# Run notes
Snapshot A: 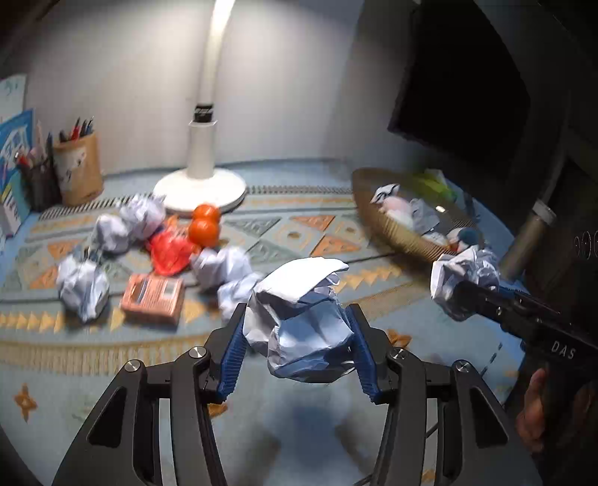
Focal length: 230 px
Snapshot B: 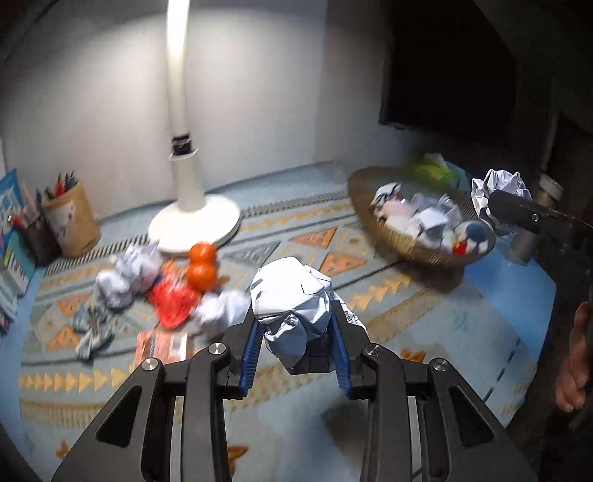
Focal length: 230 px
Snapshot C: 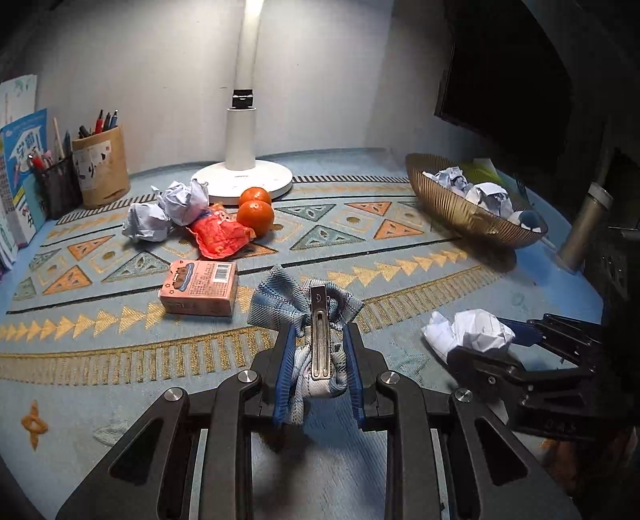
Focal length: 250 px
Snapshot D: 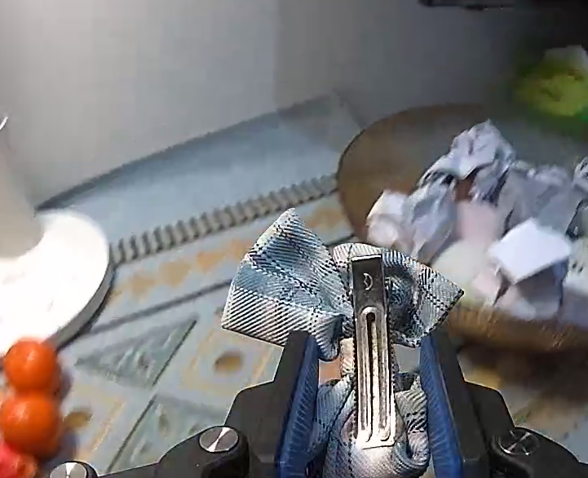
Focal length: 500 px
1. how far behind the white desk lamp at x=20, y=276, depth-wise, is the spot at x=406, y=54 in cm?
18.7
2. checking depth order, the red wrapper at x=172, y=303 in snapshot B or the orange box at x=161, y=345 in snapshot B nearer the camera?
orange box
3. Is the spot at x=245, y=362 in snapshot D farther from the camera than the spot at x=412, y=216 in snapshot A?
No
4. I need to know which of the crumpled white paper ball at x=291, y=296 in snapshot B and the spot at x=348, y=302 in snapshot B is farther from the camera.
spot at x=348, y=302 in snapshot B
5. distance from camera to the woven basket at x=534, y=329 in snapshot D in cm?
22.3
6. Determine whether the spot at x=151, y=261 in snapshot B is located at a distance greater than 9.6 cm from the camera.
Yes
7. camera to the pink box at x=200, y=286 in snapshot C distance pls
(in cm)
16.6
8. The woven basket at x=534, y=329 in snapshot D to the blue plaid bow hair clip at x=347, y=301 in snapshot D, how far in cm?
14.3
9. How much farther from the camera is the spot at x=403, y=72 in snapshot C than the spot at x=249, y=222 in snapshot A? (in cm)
6.3
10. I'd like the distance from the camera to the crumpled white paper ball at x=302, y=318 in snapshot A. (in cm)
9.0
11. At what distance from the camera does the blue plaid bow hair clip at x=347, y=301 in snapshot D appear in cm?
12.8
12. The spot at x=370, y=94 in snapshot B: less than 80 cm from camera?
Yes
